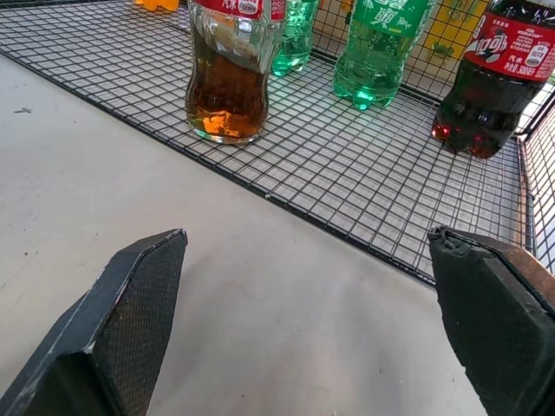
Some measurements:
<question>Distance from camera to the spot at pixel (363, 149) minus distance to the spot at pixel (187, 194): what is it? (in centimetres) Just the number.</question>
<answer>8.1</answer>
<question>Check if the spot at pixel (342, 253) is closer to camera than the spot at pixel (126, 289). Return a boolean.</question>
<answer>false</answer>
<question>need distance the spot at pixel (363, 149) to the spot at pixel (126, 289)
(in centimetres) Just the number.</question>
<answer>22.6</answer>
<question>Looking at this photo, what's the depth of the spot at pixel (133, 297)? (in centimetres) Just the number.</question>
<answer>6.9</answer>
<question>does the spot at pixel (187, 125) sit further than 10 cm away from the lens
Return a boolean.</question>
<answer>true</answer>
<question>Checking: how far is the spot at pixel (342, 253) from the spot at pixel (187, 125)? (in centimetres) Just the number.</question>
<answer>14.0</answer>
